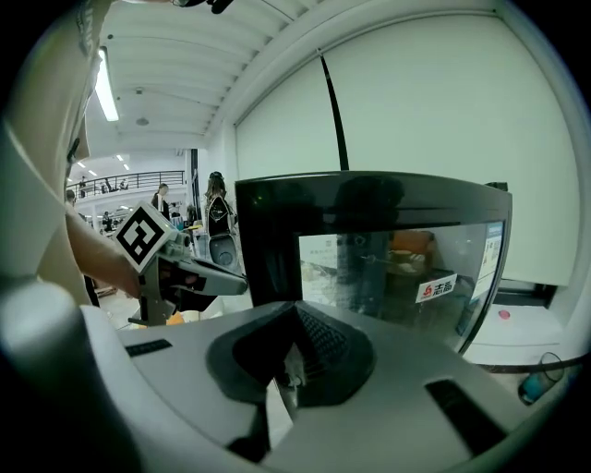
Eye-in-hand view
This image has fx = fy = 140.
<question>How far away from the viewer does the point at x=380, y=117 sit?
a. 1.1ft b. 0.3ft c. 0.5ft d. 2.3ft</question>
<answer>d</answer>
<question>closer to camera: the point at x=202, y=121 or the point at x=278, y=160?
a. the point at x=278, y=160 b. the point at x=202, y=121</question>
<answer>a</answer>
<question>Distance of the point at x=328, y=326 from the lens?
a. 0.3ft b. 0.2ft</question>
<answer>b</answer>
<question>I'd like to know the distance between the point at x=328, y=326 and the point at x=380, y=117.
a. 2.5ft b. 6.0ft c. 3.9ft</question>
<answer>c</answer>
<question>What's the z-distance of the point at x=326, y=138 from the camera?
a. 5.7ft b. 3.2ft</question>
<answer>b</answer>
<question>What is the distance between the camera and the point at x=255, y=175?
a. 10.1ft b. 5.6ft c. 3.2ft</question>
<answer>b</answer>
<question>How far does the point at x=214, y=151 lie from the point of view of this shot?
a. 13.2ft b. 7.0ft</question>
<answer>b</answer>
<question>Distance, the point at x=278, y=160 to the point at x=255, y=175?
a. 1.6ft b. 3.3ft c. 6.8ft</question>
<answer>a</answer>
